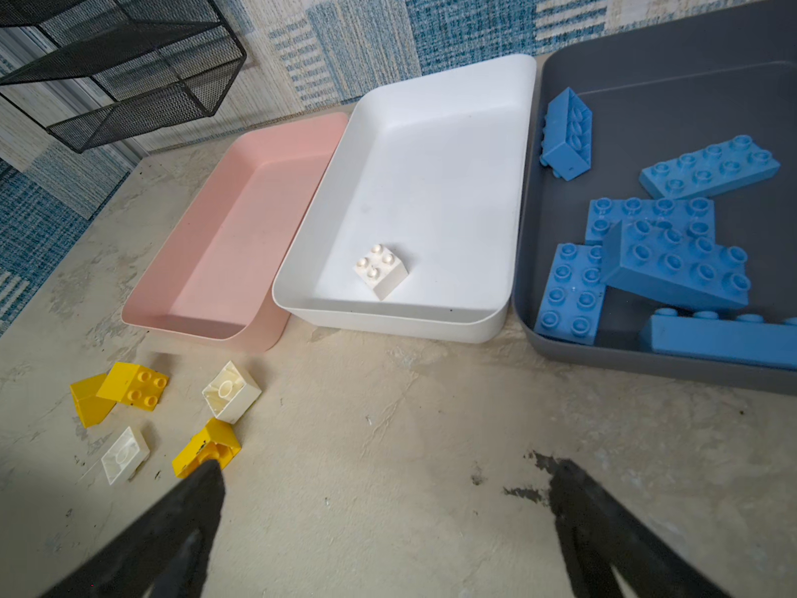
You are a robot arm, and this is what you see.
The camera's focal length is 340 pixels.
Query: How far does the yellow lego at (132,384) sit from the gripper fingertips in inches? Number only.
Result: 11.9
Query: Give me the side offset to the blue brick at (710,171), measured from the fingertips. (in inches)
Result: 8.2 right
Query: Which side of the fingers is the yellow brick at (92,407) on, and how far over in inches?
Result: 11.0 left
